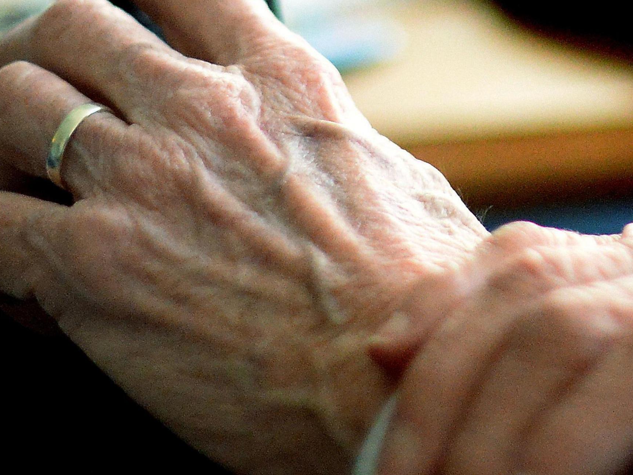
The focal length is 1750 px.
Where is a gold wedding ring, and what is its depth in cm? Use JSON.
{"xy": [65, 138], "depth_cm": 36.4}
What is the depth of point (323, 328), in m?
0.339
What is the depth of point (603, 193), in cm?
55.8
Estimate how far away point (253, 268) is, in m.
0.348
